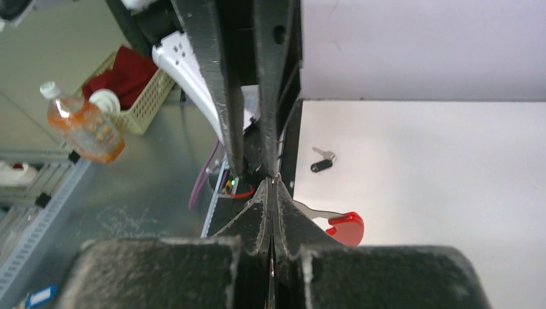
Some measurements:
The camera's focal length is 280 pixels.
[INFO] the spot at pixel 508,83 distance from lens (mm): 681
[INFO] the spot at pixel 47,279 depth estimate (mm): 502
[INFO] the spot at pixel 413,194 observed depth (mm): 535
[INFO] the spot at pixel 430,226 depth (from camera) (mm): 492
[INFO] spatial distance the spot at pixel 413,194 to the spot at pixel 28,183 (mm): 860
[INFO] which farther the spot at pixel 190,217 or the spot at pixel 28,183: spot at pixel 28,183
